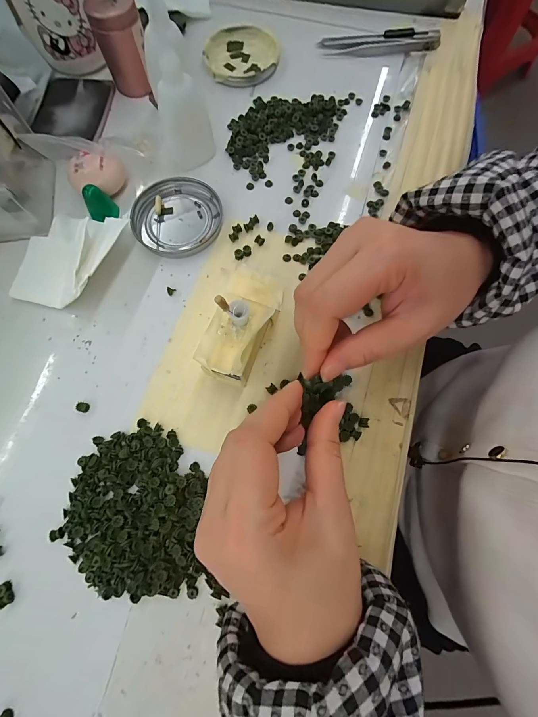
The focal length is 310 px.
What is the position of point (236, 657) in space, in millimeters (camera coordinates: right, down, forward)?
(-15, 139, 146)

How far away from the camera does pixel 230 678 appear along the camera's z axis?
0.448 feet

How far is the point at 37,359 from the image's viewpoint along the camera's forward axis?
250 mm

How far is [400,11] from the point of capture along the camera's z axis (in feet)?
1.188

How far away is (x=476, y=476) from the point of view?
21.3cm

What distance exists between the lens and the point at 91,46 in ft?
1.030

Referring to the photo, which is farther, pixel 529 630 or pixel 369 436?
pixel 369 436

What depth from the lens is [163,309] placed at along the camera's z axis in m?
0.260

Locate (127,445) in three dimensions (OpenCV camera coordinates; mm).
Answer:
(-101, 62, 223)

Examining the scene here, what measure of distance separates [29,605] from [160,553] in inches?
3.58

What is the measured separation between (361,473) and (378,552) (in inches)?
1.94

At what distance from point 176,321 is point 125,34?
27.3 cm

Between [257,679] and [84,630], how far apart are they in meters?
0.134

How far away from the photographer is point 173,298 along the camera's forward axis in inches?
10.33

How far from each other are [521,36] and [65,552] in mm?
2182

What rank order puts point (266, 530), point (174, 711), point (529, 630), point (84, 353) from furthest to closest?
point (84, 353), point (174, 711), point (529, 630), point (266, 530)

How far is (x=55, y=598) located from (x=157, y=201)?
312mm

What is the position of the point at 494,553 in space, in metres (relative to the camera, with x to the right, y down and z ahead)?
(0.131, 0.113, 0.181)

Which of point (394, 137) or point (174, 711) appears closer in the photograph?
point (174, 711)

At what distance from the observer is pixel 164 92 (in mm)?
243

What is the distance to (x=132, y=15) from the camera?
0.274 meters

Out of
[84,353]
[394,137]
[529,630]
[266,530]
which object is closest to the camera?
[266,530]

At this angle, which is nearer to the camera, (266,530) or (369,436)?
(266,530)
